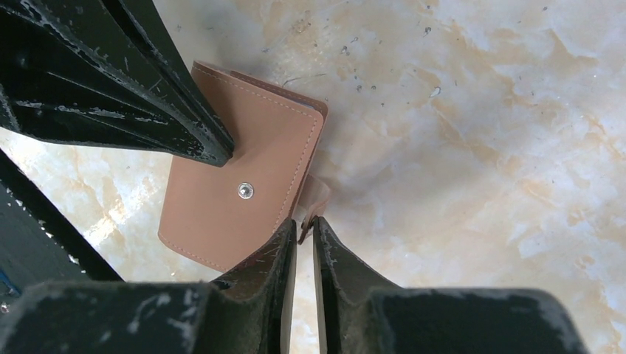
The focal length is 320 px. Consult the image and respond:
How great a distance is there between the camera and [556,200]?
0.172 metres

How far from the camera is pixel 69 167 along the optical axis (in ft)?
0.696

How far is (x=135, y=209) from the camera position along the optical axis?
0.214m

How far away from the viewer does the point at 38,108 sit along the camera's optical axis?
11.9 centimetres

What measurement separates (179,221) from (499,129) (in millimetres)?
181

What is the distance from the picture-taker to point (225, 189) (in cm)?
16.9

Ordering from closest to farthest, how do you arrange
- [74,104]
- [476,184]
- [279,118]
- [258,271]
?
[258,271] < [74,104] < [279,118] < [476,184]

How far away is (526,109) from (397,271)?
0.115 meters

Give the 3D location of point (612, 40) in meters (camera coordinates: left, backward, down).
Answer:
(-0.139, -0.147, -0.065)

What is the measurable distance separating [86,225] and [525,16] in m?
0.293

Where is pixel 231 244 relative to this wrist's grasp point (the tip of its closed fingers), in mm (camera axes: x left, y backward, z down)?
(41, -26, 15)

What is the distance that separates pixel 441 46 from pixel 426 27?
0.012m

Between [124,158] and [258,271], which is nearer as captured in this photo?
[258,271]

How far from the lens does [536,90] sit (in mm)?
158

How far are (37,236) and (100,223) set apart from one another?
0.055 meters

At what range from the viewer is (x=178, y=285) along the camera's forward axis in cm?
3.4

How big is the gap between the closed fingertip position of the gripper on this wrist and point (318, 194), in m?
0.042

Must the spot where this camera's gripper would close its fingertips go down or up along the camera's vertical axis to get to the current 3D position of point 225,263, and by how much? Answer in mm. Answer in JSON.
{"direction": "down", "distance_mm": 27}

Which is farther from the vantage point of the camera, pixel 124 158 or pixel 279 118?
pixel 124 158

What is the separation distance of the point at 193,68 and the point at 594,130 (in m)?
0.204

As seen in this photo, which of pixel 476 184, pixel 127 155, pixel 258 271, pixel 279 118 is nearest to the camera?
pixel 258 271

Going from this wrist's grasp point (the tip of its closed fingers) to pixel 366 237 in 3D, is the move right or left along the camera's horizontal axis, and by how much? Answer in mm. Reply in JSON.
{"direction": "right", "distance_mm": 36}

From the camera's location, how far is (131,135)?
0.138 m

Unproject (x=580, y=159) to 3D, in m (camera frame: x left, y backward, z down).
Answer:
(-0.139, -0.164, -0.010)

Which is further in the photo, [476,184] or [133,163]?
[133,163]

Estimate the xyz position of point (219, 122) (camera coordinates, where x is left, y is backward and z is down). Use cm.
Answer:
(4.2, -14.4, -2.6)

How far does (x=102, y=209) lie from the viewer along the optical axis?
0.715ft
